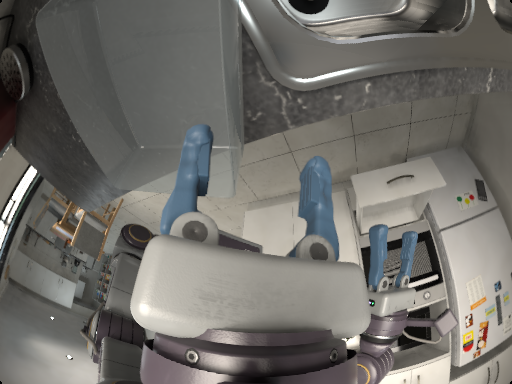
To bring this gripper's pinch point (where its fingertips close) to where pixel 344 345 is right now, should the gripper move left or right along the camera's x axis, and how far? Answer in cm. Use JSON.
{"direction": "right", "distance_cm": 2.2}

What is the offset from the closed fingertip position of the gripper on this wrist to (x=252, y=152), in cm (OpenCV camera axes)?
(-3.0, -28.4, 135.7)

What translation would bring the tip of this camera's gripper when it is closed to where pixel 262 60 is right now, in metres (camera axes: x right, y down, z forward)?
(0.005, -0.129, 0.067)

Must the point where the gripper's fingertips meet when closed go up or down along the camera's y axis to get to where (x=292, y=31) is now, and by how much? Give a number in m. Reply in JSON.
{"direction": "up", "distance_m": 0.153}

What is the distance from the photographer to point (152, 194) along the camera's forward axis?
6.725 feet

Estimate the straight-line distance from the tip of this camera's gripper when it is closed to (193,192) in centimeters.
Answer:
5.7

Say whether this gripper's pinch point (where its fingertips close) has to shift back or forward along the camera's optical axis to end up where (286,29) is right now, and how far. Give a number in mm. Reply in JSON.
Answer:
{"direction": "forward", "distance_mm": 35}

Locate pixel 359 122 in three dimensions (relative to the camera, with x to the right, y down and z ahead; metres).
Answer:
(0.732, -0.491, 1.158)

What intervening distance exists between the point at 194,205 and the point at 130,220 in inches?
134.64

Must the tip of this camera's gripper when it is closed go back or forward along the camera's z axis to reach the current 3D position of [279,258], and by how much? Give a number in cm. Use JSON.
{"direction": "back", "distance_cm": 6.8}

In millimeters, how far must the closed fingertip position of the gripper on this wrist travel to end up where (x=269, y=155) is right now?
1399

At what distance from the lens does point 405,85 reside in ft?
0.590

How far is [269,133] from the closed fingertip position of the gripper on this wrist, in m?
0.171

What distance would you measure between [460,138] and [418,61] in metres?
1.954

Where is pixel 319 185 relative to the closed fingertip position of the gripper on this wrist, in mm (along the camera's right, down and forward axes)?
(33, 21, -16)

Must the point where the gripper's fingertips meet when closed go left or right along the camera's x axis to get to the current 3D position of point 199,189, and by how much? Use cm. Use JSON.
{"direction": "left", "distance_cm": 3.0}

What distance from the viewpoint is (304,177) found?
0.119 meters

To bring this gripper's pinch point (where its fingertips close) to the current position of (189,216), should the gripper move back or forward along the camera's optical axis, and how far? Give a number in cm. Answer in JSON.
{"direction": "back", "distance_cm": 5.3}

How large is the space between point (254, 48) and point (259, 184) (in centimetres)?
160.8

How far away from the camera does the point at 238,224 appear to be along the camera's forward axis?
245.1cm
